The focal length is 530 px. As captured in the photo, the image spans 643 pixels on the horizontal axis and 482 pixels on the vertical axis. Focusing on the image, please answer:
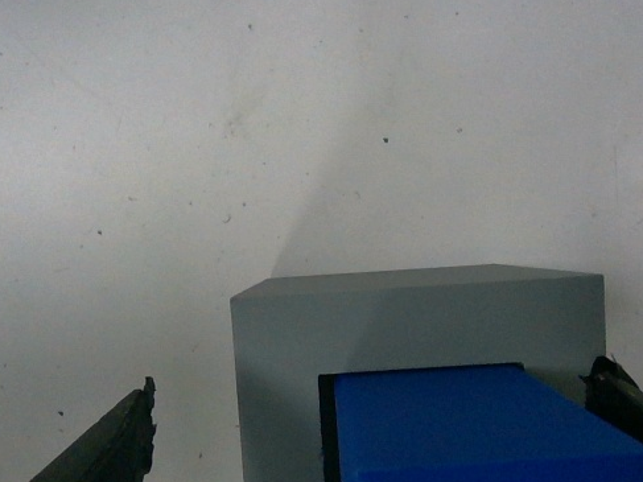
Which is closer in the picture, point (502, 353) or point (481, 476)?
point (481, 476)

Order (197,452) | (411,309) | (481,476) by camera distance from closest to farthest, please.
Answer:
(481,476)
(411,309)
(197,452)

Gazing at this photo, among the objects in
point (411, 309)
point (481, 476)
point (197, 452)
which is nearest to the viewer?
point (481, 476)

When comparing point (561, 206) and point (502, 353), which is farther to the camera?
point (561, 206)

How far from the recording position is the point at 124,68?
201 mm

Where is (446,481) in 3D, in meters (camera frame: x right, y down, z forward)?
(0.017, 0.032, 0.068)

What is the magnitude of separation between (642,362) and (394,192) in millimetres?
117

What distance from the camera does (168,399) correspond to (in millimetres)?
199

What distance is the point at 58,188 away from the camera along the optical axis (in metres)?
0.199

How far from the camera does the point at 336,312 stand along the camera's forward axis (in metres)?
0.123

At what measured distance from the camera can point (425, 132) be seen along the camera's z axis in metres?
0.202

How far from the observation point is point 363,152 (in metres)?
0.201

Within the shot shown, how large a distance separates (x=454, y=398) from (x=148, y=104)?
6.21 inches

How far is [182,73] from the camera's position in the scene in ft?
0.658

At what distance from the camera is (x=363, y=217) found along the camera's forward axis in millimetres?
200

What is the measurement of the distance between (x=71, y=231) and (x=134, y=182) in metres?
0.031

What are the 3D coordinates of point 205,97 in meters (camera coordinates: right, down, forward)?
(-0.044, -0.054, 0.200)

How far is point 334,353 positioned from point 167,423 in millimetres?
109

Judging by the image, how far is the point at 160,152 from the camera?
0.200 meters

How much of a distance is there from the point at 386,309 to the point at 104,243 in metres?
0.126

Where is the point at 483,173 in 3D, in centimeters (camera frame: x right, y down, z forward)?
(6.1, -2.5, 20.2)

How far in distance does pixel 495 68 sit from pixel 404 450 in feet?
0.549

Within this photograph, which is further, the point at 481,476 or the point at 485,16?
the point at 485,16
